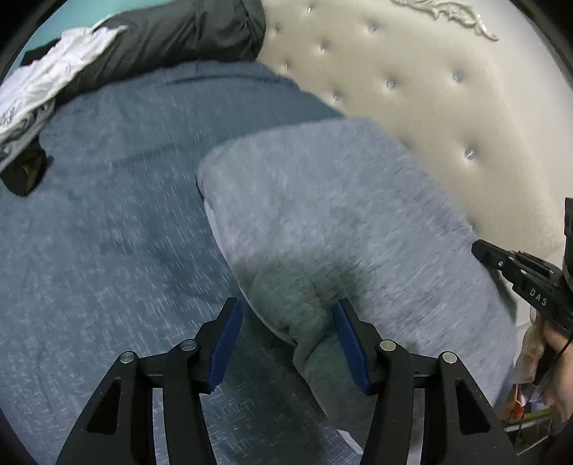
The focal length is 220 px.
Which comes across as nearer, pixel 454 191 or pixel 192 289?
pixel 192 289

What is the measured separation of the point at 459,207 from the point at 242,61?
694mm

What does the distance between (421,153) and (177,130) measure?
1.437 ft

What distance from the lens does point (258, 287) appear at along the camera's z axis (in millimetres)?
130

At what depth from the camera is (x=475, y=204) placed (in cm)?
28.4

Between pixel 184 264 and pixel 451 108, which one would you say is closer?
pixel 184 264

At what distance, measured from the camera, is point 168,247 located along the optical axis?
215mm

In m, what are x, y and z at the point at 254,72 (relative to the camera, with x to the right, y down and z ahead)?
(-0.091, -0.472, 0.463)

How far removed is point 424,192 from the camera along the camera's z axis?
17.8cm

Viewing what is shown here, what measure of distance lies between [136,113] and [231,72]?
28.4 cm

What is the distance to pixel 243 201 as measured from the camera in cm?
15.3

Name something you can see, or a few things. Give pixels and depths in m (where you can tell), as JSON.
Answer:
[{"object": "dark grey garment", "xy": [172, 39]}, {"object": "cream tufted headboard", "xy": [429, 89], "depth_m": 0.257}, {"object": "blue bedspread", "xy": [107, 233], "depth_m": 0.197}, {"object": "light grey garment", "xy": [322, 215], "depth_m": 0.154}]

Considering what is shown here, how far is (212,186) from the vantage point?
16.3 centimetres

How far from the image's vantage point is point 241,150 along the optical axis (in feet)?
0.576

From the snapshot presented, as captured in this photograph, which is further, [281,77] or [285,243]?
[281,77]

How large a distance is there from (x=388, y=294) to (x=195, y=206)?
0.744ft

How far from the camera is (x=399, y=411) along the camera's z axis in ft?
0.141

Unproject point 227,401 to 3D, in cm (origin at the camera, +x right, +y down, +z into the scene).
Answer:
(-5.3, 13.8, 15.5)
